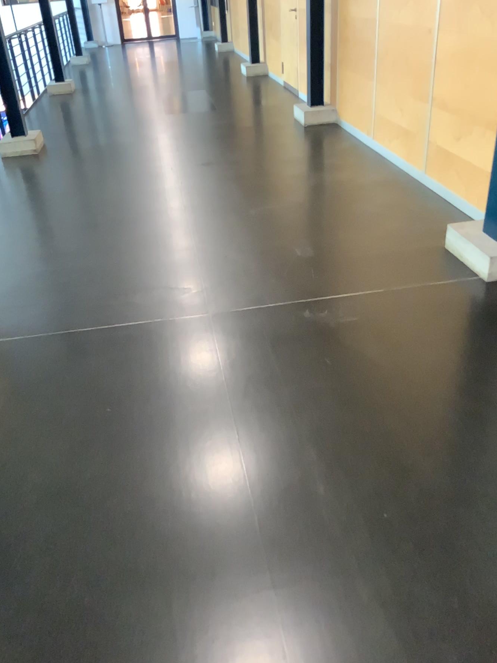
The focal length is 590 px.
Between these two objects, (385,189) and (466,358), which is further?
(385,189)

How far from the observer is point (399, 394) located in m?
2.40

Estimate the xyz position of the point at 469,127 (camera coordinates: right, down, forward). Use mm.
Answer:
(1401, -1288, 3780)

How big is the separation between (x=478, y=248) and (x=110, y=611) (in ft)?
8.89

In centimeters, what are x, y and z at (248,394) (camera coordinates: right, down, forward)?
(0, 26, 246)

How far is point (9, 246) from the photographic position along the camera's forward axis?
13.4ft

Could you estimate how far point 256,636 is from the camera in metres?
1.55

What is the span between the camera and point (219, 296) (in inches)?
128

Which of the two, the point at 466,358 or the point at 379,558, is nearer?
the point at 379,558

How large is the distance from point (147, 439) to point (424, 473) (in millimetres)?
1016

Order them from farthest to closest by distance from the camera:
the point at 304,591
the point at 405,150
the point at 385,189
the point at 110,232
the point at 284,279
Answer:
the point at 405,150
the point at 385,189
the point at 110,232
the point at 284,279
the point at 304,591

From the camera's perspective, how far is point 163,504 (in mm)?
1967

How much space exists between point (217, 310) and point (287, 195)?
186cm

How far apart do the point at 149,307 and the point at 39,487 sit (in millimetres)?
1320

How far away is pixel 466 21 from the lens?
367 cm

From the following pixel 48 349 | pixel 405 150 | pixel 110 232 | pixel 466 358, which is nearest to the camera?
pixel 466 358

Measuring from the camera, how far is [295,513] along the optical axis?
1897mm

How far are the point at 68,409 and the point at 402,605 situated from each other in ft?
4.91

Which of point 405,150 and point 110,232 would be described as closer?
point 110,232

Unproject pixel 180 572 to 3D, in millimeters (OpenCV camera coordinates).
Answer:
(-198, 702, 1731)

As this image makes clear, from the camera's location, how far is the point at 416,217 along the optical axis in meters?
4.07

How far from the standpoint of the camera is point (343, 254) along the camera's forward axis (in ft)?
11.9

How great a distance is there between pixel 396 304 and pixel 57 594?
2.08 m
